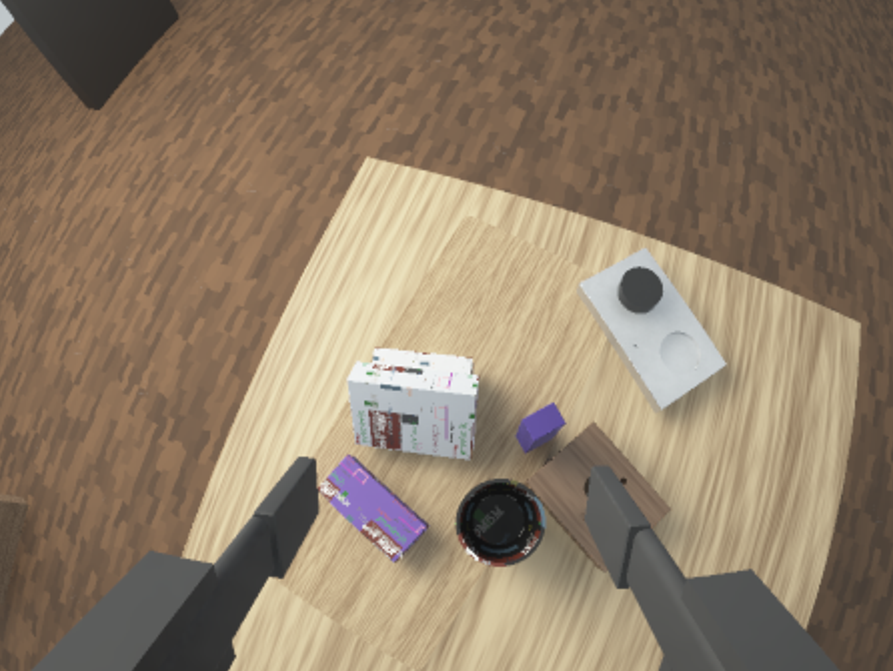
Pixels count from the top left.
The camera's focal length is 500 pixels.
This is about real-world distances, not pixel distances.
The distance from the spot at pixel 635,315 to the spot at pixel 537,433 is 20 cm.
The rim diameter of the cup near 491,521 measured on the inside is 7 cm.
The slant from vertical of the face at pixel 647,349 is 89°.
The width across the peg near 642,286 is 5 cm.
